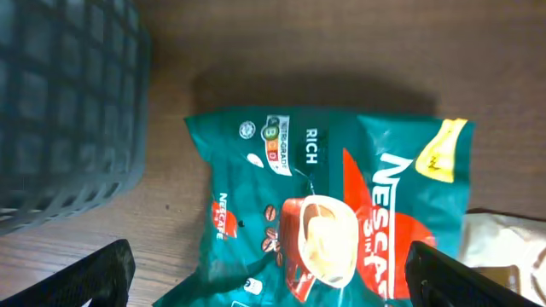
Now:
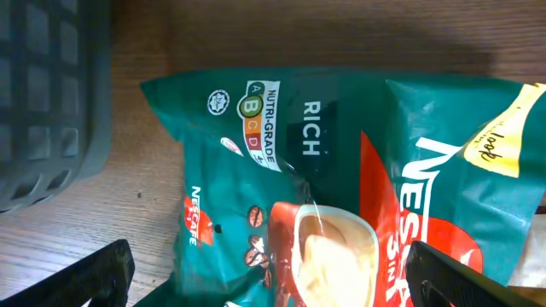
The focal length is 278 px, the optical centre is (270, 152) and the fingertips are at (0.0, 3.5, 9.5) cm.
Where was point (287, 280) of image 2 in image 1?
[294, 256]
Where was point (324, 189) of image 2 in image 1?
[320, 186]
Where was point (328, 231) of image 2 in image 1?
[324, 213]
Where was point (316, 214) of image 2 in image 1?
[315, 202]
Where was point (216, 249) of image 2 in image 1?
[239, 240]
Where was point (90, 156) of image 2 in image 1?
[132, 173]
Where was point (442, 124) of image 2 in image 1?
[396, 145]
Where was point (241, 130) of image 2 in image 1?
[264, 148]
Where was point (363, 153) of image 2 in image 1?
[345, 163]
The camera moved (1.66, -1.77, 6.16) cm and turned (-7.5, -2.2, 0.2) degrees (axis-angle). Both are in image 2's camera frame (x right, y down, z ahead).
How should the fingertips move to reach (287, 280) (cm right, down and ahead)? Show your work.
Match in image 1: (294, 256)
Lens distortion: small
Without the rotation = (294, 256) rotated by (7.5, 2.2, -0.2) degrees = (304, 216)
Parallax in y = 216 - 280 = -64 px
Pixels from centre = 216 - 152 = 64 px
Depth = (focal length · move down - pixels from centre · move ahead) / parallax = (278 · (-1.77) - 64 · 6.16) / (-64) = (-492.06 - 394.24) / (-64) = -886.3 / (-64) = 13.8 cm
Right of the camera = (x - centre x) · depth / focal length = (287 - 270) · 13.8 / 278 = 0.8 cm
Down from the camera = (y - centre y) · depth / focal length = (280 - 152) · 13.8 / 278 = 6.4 cm
From the fingertips = (right, down, depth) - fingertips = (0.8, 6.4, 13.8) - (0.0, 3.5, 9.5) = (0.8, 2.9, 4.3) cm
Would the fingertips close on that exact spot? no
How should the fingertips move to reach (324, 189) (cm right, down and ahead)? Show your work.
Match in image 1: (320, 186)
Lens distortion: small
Without the rotation = (320, 186) rotated by (7.5, 2.2, -0.2) degrees = (331, 149)
Parallax in y = 149 - 189 = -40 px
Pixels from centre = 149 - 152 = -3 px
Depth = (focal length · move down - pixels from centre · move ahead) / parallax = (278 · (-1.77) - (-3) · 6.16) / (-40) = (-492.06 - (-18.48)) / (-40) = -473.58 / (-40) = 11.8 cm
Right of the camera = (x - centre x) · depth / focal length = (324 - 270) · 11.8 / 278 = 2.3 cm
Down from the camera = (y - centre y) · depth / focal length = (189 - 152) · 11.8 / 278 = 1.6 cm
From the fingertips = (right, down, depth) - fingertips = (2.3, 1.6, 11.8) - (0.0, 3.5, 9.5) = (2.3, -1.9, 2.3) cm
Would the fingertips close on that exact spot? no
